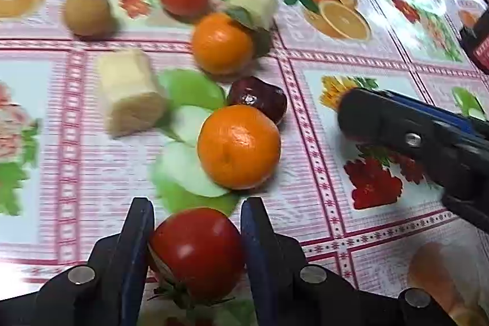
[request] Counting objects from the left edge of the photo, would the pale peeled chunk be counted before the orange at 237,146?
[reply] yes
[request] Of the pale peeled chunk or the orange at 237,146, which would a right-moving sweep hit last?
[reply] the orange
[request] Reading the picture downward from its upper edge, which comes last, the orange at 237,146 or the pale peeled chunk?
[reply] the orange
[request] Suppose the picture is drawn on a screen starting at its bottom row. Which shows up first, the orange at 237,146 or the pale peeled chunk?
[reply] the orange
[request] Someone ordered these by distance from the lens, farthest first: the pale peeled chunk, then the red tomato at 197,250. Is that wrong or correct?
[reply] correct
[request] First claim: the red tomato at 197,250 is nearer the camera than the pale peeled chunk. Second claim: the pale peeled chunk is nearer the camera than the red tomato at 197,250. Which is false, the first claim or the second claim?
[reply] the second claim
